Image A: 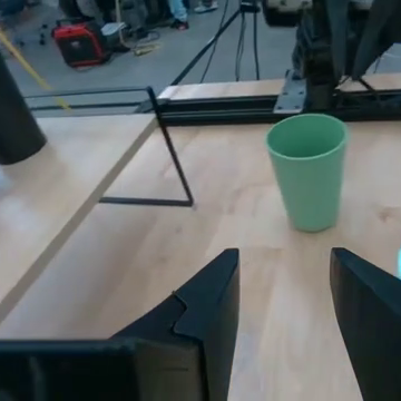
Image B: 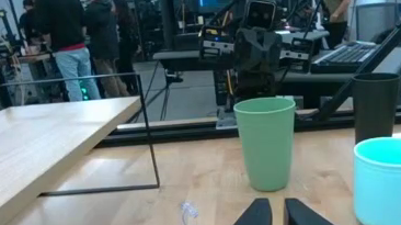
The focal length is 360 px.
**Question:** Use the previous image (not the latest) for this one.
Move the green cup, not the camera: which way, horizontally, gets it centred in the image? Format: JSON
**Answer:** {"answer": "left"}

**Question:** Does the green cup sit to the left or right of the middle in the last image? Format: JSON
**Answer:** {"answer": "right"}

